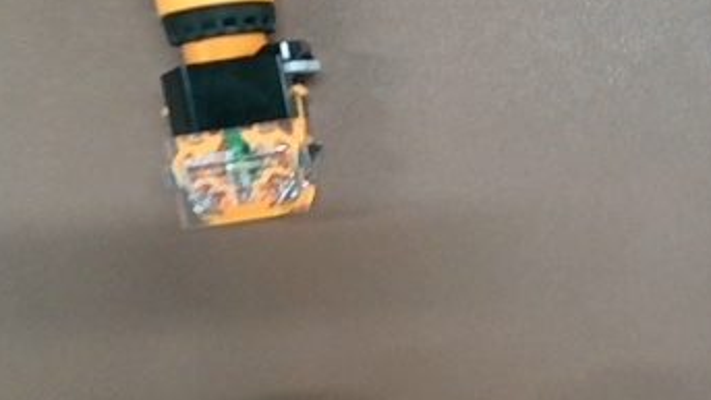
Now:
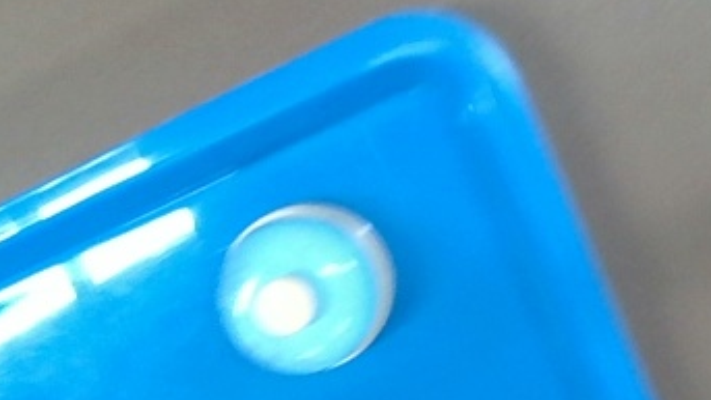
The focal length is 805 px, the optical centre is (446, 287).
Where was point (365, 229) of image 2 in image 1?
out of view
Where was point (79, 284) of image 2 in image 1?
out of view
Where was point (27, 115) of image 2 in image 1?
out of view
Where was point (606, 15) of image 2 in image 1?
out of view
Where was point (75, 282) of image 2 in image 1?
out of view
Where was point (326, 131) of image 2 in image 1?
out of view
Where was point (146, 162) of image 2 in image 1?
out of view
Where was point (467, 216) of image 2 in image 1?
out of view
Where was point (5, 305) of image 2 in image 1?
out of view
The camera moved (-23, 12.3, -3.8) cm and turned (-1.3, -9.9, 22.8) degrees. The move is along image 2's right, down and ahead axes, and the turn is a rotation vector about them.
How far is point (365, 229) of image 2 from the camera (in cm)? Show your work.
Match in image 1: out of view, so can't triangulate
Depth ≈ 31.1 cm
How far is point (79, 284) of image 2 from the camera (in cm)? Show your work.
Match in image 1: out of view, so can't triangulate
Depth ≈ 32.8 cm
